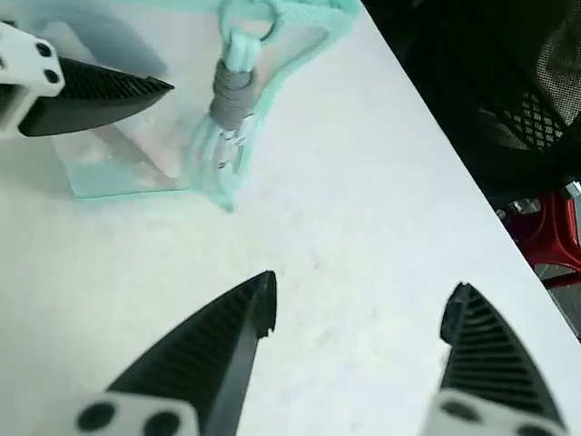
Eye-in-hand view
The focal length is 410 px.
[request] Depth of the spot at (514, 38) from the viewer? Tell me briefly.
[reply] About 64.1 cm.
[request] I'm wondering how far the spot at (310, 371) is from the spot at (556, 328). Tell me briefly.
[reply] About 35.7 cm apart.
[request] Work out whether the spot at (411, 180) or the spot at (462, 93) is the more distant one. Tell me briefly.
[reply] The spot at (462, 93) is the more distant one.
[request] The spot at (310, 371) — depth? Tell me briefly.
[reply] Looks like 35.2 cm.
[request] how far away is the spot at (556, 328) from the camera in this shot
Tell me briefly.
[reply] I'd estimate 51.9 cm.
